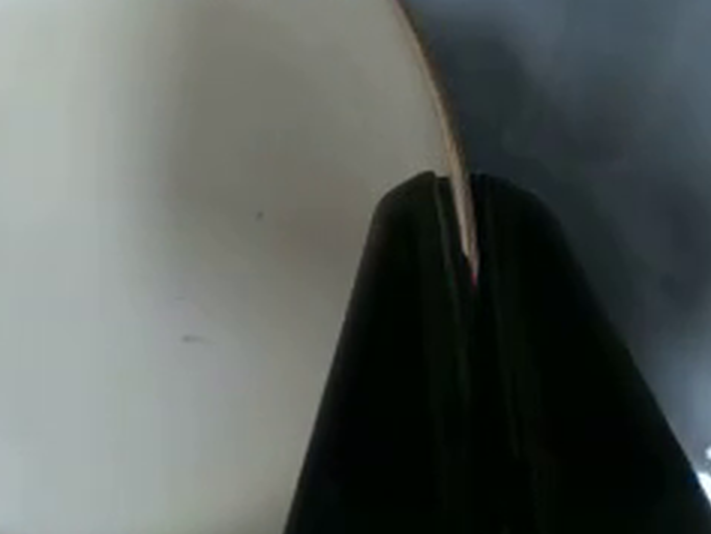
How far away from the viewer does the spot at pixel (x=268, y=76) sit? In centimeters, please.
15 cm
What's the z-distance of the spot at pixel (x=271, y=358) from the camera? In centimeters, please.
16 cm
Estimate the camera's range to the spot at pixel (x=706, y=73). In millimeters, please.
678 mm
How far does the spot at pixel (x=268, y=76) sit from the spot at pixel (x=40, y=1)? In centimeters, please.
4 cm
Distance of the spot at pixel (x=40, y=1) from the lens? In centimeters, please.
16 cm
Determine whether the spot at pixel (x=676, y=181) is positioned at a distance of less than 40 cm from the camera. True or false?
false
